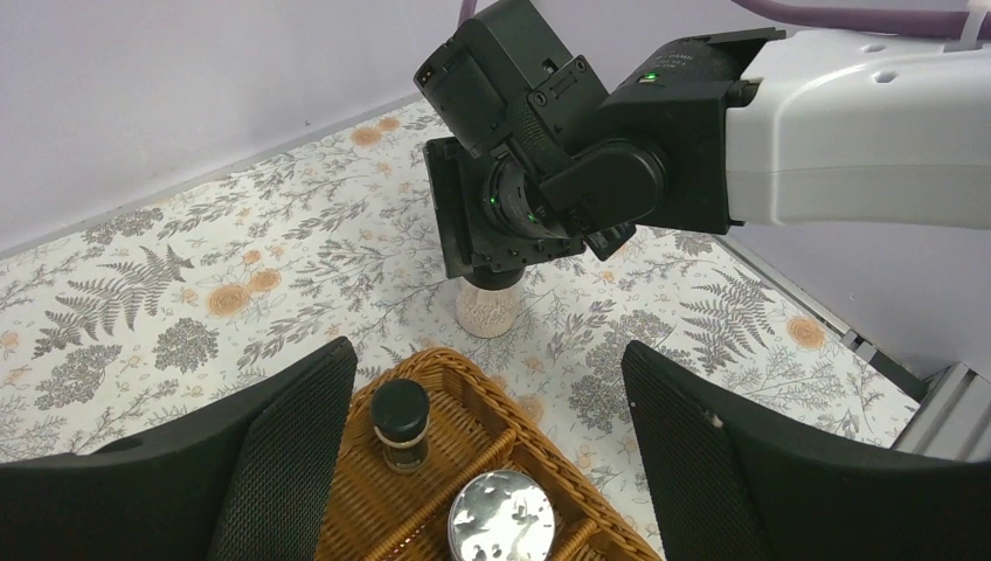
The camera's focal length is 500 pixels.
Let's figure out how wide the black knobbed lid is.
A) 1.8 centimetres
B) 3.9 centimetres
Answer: B
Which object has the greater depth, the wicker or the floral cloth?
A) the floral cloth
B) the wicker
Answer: A
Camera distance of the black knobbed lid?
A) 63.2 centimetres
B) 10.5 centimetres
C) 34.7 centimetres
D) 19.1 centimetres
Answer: C
